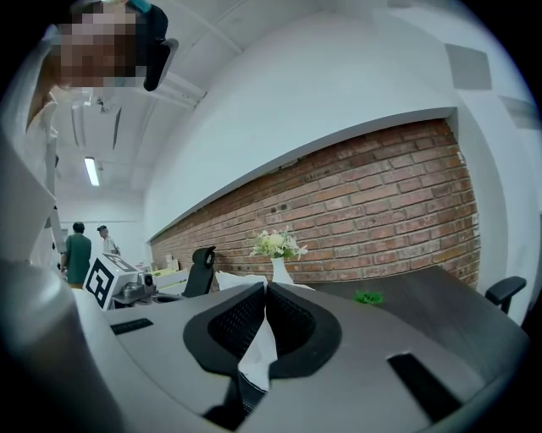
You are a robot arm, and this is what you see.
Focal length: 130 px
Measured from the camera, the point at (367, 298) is 11 inches away.
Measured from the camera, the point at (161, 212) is 64 inches away.
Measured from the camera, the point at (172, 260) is 65 inches away.
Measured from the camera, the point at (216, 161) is 34 inches away.
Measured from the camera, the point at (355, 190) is 21 inches away.
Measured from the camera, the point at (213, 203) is 43 inches away.
